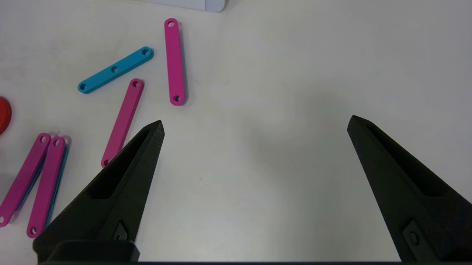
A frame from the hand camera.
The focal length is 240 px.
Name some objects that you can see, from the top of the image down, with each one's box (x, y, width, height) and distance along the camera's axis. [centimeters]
pink plastic strip: [164, 18, 22, 88]; 31.5 cm
blue plastic strip: [78, 46, 76, 48]; 34.1 cm
pink plastic strip: [101, 79, 43, 88]; 31.6 cm
red round object: [0, 97, 12, 38]; 34.4 cm
pink plastic strip: [0, 133, 51, 94]; 31.0 cm
pink plastic strip: [27, 136, 39, 102]; 30.2 cm

